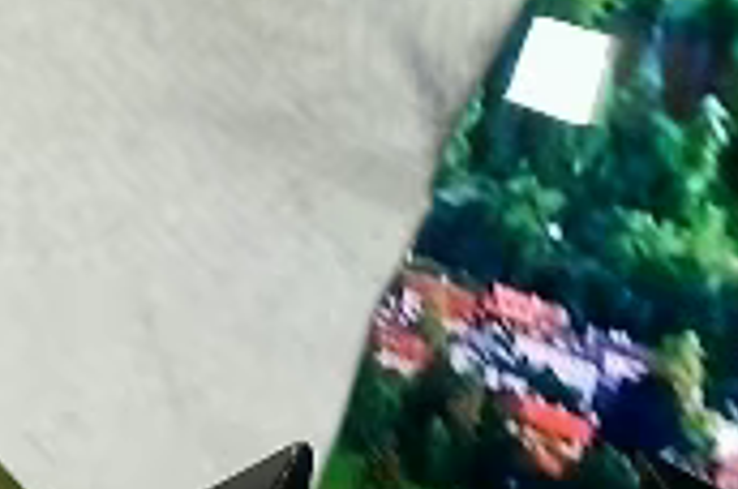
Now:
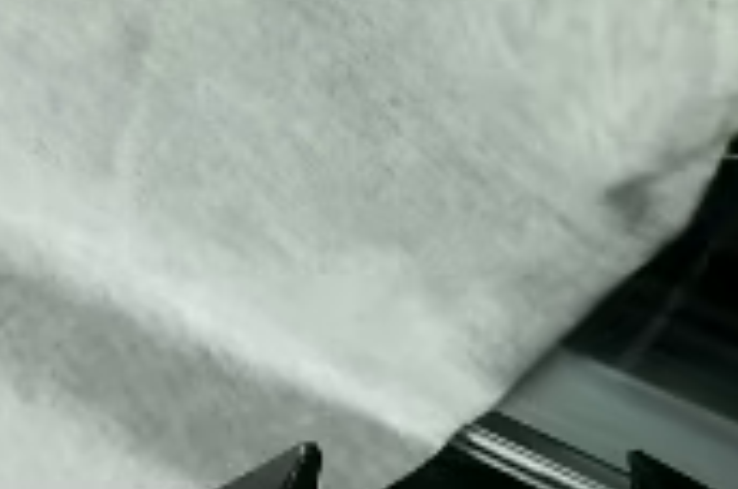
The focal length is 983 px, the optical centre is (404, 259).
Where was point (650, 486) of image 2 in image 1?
on the gripper
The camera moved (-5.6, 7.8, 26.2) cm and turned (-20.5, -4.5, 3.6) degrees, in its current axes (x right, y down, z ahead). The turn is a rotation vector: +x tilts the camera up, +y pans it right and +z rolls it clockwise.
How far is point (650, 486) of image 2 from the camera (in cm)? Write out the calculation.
Match in image 1: it moves with the camera, so can't triangulate
Estimated depth ≈ 14.5 cm
